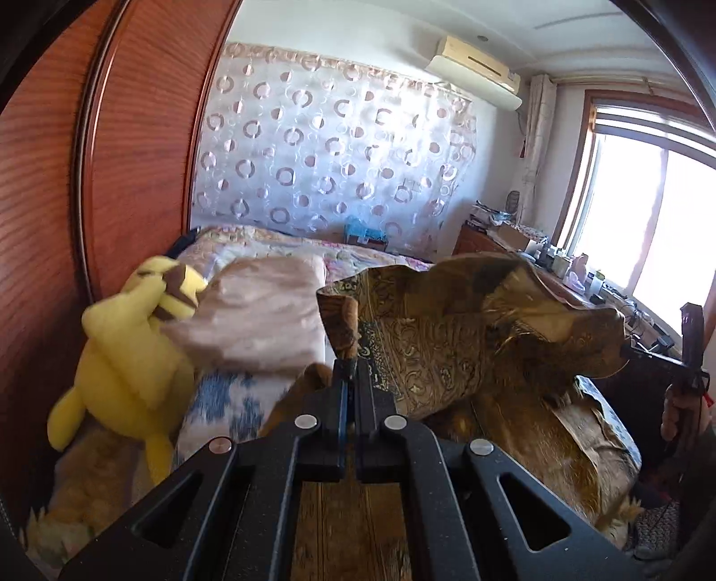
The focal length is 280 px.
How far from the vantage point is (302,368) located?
285 mm

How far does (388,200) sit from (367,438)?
2266 millimetres

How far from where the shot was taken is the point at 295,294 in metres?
0.35

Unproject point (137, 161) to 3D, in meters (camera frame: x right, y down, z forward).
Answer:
(-0.633, -0.417, 0.560)

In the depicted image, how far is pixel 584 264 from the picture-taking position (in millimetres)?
1359

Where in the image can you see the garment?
(470, 340)

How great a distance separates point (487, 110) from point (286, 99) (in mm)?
1710

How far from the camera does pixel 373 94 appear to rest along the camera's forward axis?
1.68 metres

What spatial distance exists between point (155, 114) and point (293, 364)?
88.6cm

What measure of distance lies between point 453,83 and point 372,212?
137.8 centimetres

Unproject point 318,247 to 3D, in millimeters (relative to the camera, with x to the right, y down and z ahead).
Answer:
(-173, -286, 1448)

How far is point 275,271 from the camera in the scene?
0.39m

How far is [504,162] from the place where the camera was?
81.02 inches

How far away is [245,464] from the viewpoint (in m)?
0.06

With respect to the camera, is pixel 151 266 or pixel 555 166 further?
pixel 555 166

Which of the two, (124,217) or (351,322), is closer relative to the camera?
(351,322)

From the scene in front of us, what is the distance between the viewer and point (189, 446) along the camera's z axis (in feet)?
0.58

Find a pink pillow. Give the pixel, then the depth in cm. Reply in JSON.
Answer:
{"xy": [264, 309], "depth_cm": 31.4}

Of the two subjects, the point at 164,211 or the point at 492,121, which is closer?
the point at 164,211
